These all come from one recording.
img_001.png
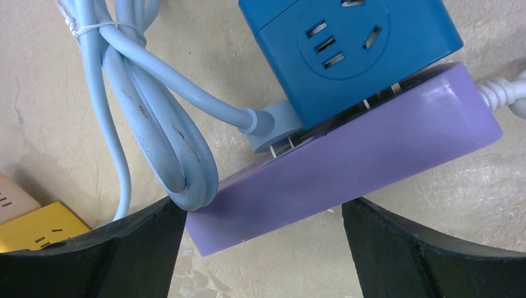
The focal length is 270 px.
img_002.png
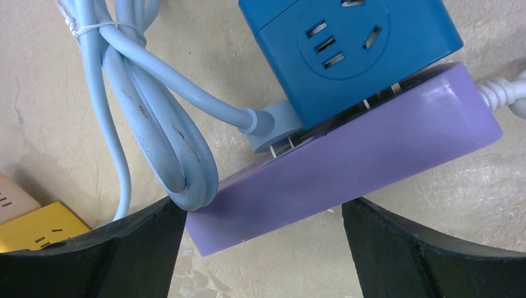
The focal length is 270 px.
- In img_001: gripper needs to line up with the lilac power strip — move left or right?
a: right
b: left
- a
